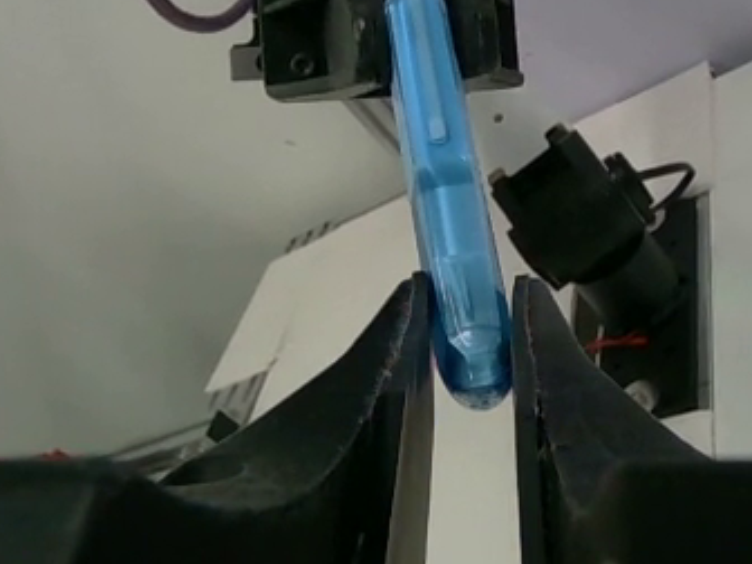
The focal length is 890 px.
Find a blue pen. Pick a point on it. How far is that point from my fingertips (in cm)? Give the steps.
Where the fingertips would meet: pixel (479, 296), depth ≈ 14.9 cm
Blue pen: pixel (453, 240), depth ≈ 14.3 cm
Forward = object depth − fingertip depth = 14.3 − 14.9 = -0.6 cm
Right of the fingertips ≈ -0.4 cm
Down from the fingertips ≈ -1.0 cm
Straight-line distance = √(forward² + right² + down²) = √((-0.6)² + (-0.4)² + (-1.0)²) = 1.2 cm
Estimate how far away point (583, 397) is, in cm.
9.2
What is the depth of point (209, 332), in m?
1.307
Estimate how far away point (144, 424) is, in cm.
148.9
